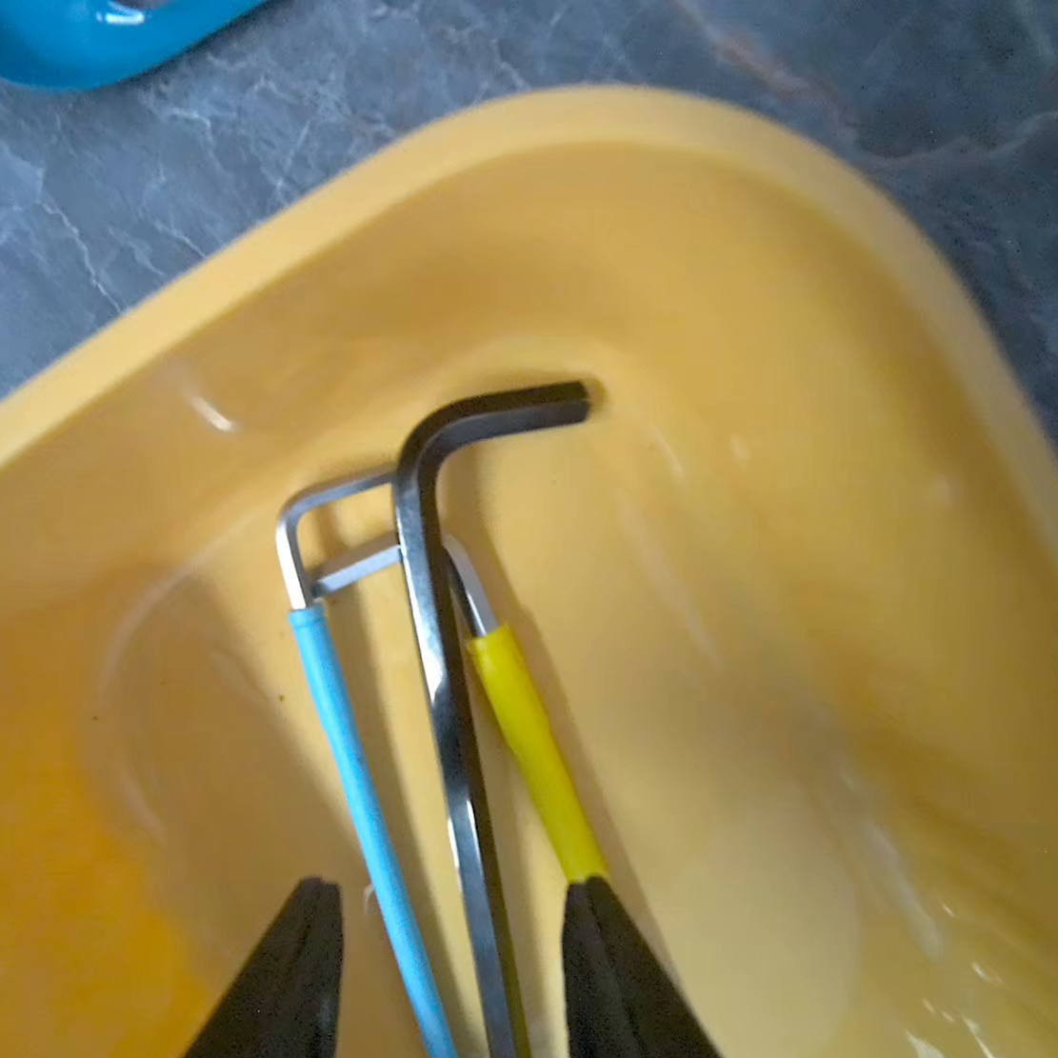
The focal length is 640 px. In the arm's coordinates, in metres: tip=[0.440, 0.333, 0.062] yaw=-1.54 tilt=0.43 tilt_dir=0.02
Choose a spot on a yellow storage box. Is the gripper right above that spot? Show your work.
Yellow storage box: pixel (220, 297)
Where the gripper would land: (446, 824)
Offset right in the image: about -0.025 m
Offset up in the image: about 0.078 m
Image right, in the arm's axes = (cos(yaw), sin(yaw)) = (cos(-1.54), sin(-1.54)) = (0.031, -1.000)
Image up, in the arm's axes = (-sin(yaw), cos(yaw)) = (1.000, 0.031)
Move = offset right * image right + offset up * image up = -0.025 * (0.031, -1.000) + 0.078 * (1.000, 0.031) = (0.077, 0.027) m
Target = tip + move = (0.440, 0.333) + (0.077, 0.027) = (0.517, 0.360) m
Length of the move = sqrt(0.077^2 + 0.027^2) = 0.082 m
Lined up (within 0.02 m)? 0.082 >= 0.02, so no
